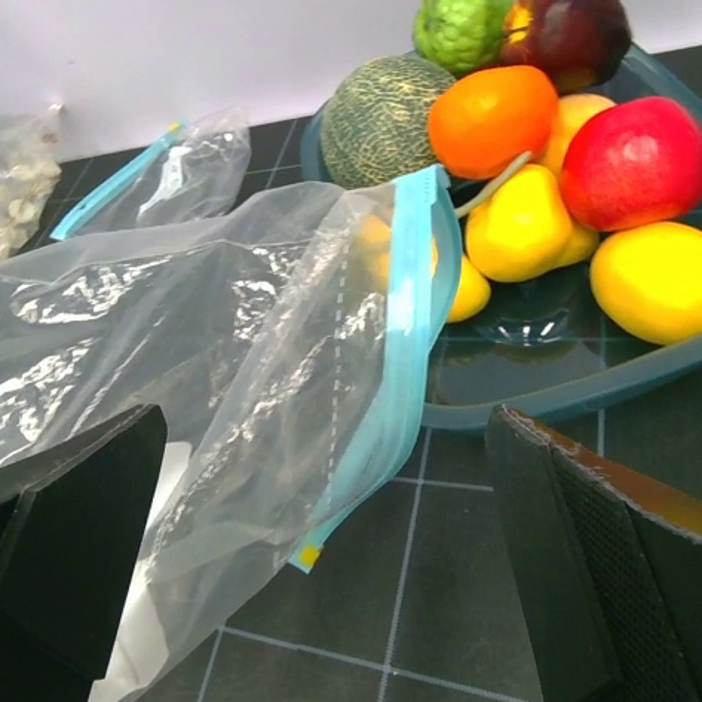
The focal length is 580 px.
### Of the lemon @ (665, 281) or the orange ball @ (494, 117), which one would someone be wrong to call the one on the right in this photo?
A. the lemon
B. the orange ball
B

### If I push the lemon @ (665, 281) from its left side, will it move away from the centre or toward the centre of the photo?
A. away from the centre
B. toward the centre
A

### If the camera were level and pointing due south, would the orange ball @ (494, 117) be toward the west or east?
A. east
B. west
B

